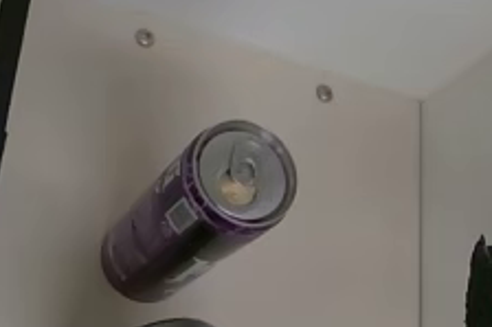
**Tell me how far into the scene the can at 227,189 sits, measured from the camera. (Unit: centimeters) Roughly is fine.**
It's roughly 40 centimeters from the lens.

**Give me the width of the can at 227,189, please. (Unit: centimeters) Roughly is fine.**
Just about 5 centimeters.

